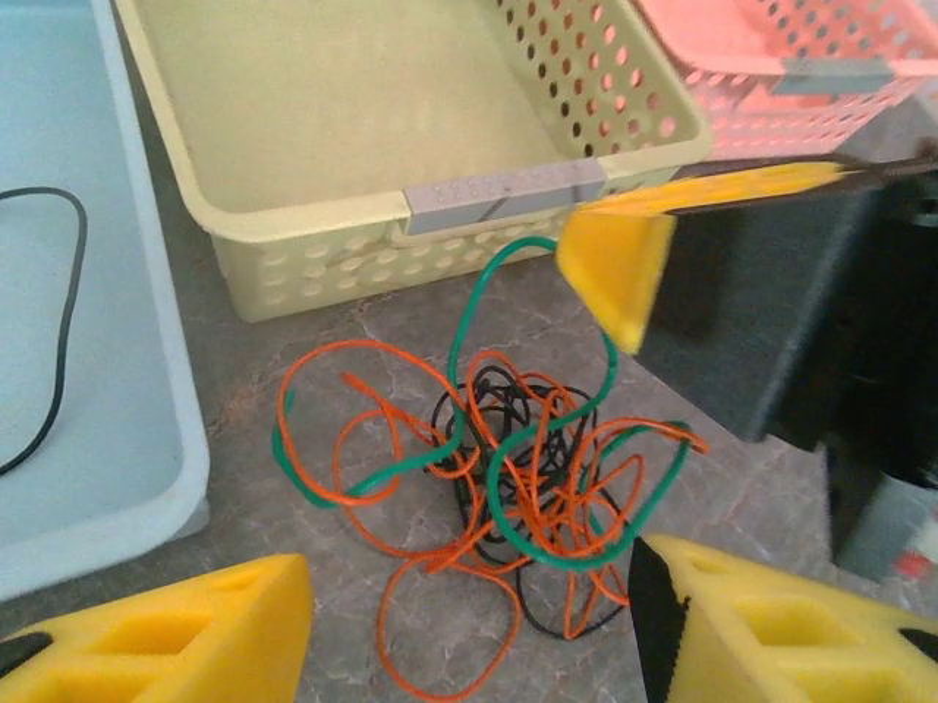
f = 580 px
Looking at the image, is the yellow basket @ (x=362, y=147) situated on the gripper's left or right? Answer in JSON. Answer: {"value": "left"}
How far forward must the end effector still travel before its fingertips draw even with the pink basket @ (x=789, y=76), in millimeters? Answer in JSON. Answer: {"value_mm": 242}
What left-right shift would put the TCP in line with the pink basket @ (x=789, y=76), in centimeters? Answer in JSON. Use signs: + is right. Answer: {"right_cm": 15.4}
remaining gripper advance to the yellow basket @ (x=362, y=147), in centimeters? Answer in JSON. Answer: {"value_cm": 23.9}
